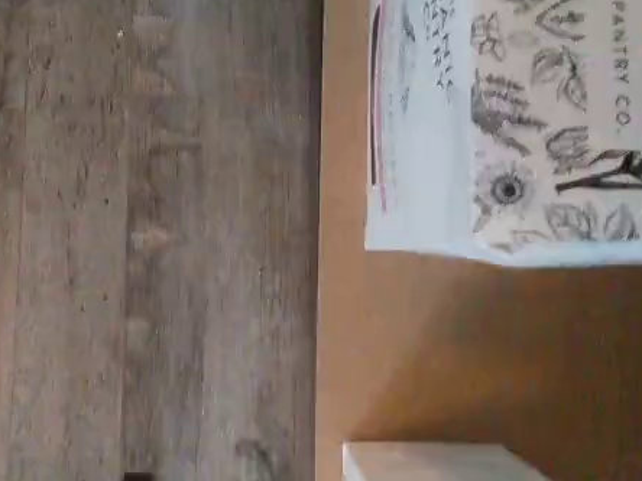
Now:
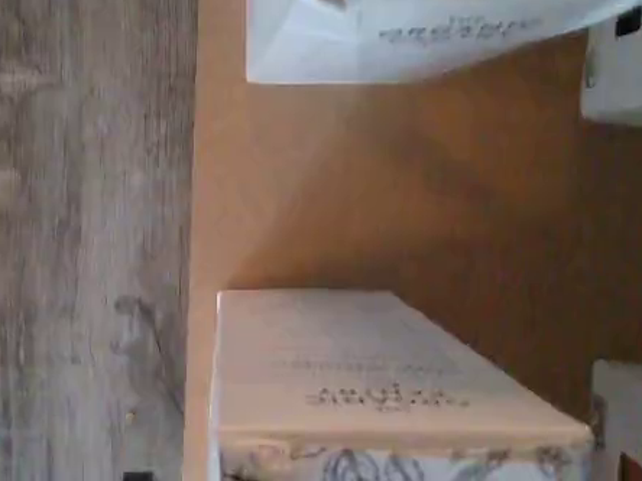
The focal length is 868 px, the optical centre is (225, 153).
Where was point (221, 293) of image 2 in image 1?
[346, 445]
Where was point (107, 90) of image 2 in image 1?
[228, 246]
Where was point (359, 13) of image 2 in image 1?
[522, 257]
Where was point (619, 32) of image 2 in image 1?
out of view
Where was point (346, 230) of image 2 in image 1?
[460, 385]
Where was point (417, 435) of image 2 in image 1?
out of view
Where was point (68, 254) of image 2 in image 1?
[193, 398]
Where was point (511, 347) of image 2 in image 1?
out of view
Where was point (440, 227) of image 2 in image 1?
[546, 383]
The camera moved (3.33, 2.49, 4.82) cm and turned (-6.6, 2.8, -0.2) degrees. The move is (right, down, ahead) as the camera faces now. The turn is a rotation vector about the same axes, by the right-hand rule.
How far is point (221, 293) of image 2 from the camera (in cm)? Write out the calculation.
Match in image 1: (346, 445)
Lens distortion: small
Corrected for the turn = (346, 445) rotated by (6.6, -2.8, 0.2) degrees = (299, 336)
Parallax in x = 299 - 221 = 78 px
Pixels from centre = 299 - 225 = 74 px
Depth = (focal length * move right - pixels from centre * move ahead) / parallax = (868 * 3.33 - 74 * 4.82) / 78 = (2890.44 - 356.68) / 78 = 2533.76 / 78 = 32.5 cm
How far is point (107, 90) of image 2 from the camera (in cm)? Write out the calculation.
Match in image 1: (228, 246)
Lens distortion: small
Corrected for the turn = (228, 246) rotated by (6.6, -2.8, 0.2) degrees = (185, 146)
Parallax in x = 185 - 107 = 78 px
Pixels from centre = 185 - 225 = -40 px
Depth = (focal length * move right - pixels from centre * move ahead) / parallax = (868 * 3.33 - (-40) * 4.82) / 78 = (2890.44 - (-192.8)) / 78 = 3083.24 / 78 = 39.5 cm
